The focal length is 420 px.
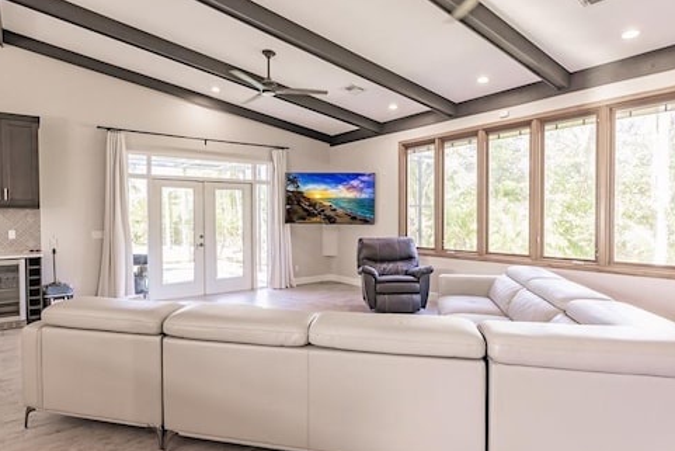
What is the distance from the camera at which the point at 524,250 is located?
5.76m

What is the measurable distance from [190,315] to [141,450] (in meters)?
0.82

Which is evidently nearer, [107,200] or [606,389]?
[606,389]

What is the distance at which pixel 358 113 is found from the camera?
7230 mm

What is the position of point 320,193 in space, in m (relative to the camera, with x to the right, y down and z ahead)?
(-0.33, -0.58, 7.64)

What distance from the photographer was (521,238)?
5780mm

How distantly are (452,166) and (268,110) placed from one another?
323cm

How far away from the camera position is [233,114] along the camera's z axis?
7.23 meters

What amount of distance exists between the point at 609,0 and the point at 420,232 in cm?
409

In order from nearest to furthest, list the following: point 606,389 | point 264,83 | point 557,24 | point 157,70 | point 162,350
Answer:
1. point 606,389
2. point 162,350
3. point 557,24
4. point 264,83
5. point 157,70

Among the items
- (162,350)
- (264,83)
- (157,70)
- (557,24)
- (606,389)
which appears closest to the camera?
(606,389)

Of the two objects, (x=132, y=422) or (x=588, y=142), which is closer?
(x=132, y=422)

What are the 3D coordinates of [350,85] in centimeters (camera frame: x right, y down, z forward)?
(16, -198, 598)

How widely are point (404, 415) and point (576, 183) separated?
4.34 metres

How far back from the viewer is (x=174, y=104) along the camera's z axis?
21.7ft

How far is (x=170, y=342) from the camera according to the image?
217 cm

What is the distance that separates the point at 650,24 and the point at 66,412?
5506 mm

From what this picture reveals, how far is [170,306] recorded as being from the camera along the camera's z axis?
2.37 m

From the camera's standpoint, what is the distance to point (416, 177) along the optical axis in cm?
722

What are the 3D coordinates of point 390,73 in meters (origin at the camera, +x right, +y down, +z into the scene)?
(0.66, -1.93, 5.45)

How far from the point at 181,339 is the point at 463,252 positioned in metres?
5.08

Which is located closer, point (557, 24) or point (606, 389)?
point (606, 389)

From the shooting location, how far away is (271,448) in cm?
219
